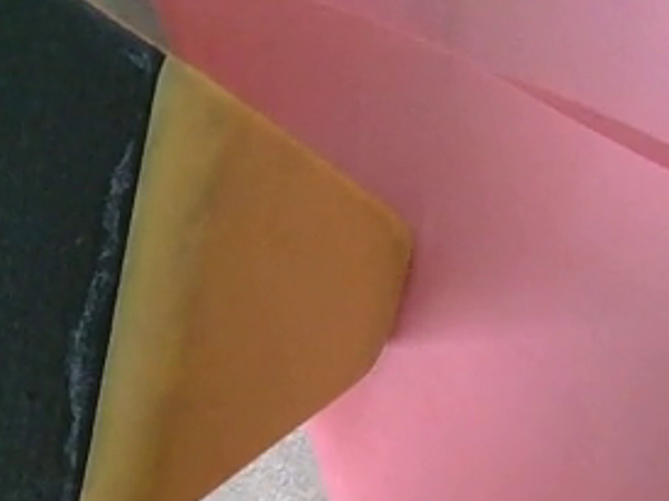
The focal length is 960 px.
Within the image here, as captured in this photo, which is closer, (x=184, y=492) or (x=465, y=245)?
(x=184, y=492)

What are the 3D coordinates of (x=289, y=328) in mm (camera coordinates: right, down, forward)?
(-4, 6, 75)

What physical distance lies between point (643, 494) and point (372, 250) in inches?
1.27

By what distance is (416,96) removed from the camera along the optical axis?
0.092 m

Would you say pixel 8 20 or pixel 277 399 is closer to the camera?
pixel 8 20

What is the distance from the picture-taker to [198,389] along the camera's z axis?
0.217 ft

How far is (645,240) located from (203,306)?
0.127 ft

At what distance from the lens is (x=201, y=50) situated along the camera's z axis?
0.107m

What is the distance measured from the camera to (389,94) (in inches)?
3.69

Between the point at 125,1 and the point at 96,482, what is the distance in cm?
6.7

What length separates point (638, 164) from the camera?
8.1cm

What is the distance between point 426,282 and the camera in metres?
0.094

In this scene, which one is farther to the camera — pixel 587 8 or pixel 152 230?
pixel 587 8

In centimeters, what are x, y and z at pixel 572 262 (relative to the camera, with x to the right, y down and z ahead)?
(2.1, 0.1, 8.5)

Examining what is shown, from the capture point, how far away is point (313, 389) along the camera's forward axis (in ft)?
0.269

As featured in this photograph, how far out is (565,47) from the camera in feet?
0.272

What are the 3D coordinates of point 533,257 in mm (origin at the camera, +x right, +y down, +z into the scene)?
(18, 1, 87)

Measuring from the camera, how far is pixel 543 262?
87 mm

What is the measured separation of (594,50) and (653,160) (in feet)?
0.033

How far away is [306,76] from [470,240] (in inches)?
0.95
